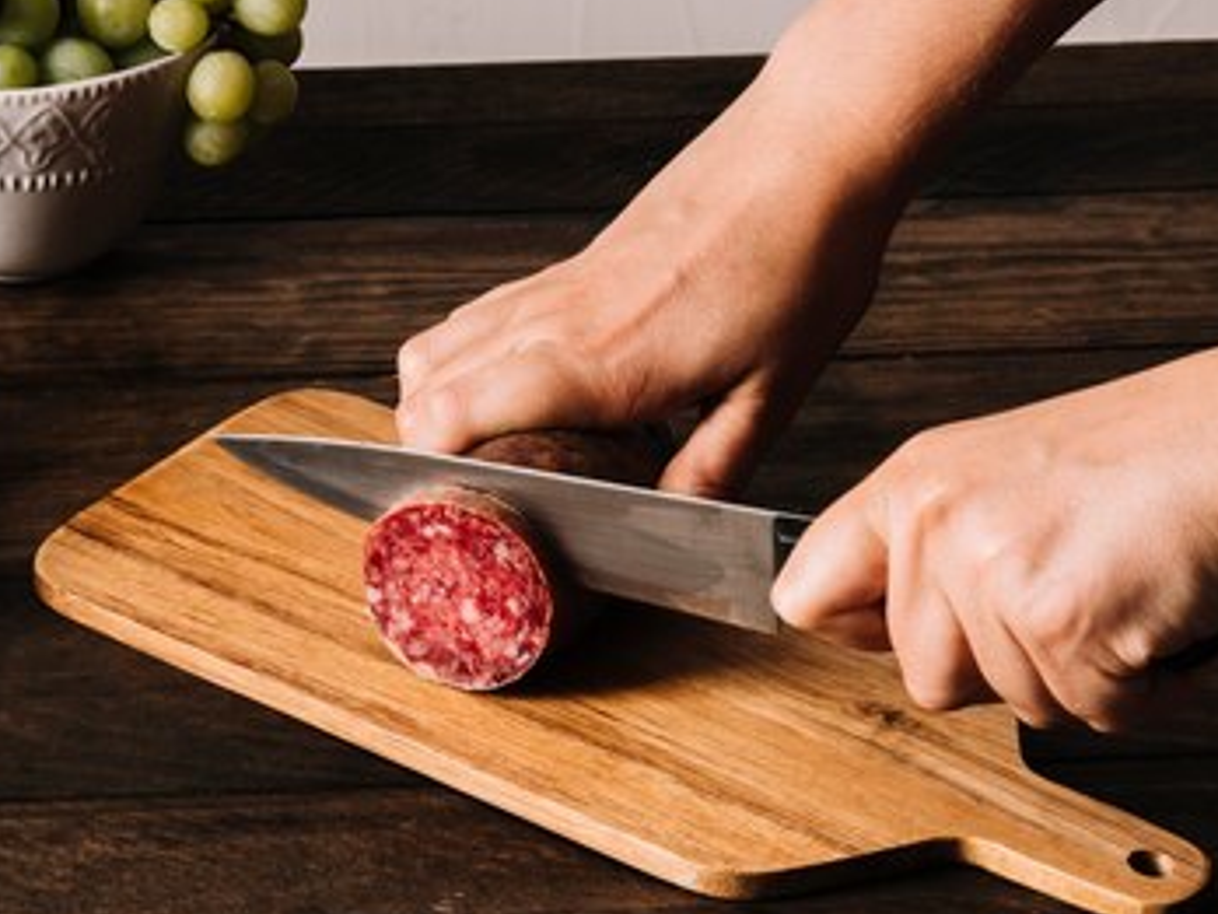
distance camera to the kitchen knife near (572, 523)	1.20 metres.
camera-to-white ceramic bowl near (5, 159) distance	1.47 metres.
pixel (645, 358) depth value	1.27 metres.
pixel (292, 190) camera distance	1.59 metres.
pixel (1118, 607) camera distance	1.07 metres.
